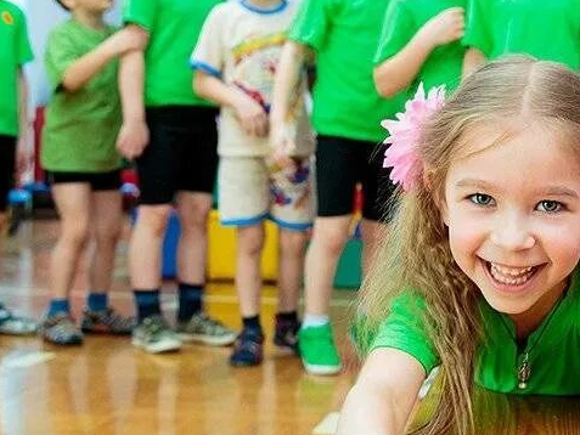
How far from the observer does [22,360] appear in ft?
10.9

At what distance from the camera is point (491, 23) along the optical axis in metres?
2.77

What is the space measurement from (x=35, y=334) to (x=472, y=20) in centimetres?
175

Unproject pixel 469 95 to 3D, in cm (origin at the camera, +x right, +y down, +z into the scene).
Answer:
(18, -12, 124)

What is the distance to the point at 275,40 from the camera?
3.41 metres

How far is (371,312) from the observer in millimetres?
1398

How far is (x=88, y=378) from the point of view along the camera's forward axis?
10.1 feet

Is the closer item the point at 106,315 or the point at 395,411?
the point at 395,411

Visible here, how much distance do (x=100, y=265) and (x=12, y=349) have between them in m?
0.48

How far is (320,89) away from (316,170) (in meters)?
0.21

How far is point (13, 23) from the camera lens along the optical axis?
12.5 feet

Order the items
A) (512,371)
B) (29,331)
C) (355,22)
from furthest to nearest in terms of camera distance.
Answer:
(29,331), (355,22), (512,371)

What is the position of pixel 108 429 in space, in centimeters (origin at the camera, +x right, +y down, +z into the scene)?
(-36, 43, 248)

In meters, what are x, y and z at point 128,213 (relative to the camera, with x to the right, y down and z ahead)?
(-1.24, -0.03, 9.54)

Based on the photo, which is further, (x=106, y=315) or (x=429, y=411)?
(x=106, y=315)

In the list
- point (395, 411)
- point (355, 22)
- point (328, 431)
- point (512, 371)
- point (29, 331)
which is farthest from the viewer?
point (29, 331)

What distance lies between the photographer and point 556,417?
1.35m

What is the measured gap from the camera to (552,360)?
1.40 m

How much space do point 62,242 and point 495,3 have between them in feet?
5.37

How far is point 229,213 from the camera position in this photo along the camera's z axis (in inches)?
134

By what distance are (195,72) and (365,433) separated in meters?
2.56

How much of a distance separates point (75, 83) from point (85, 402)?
1280 millimetres
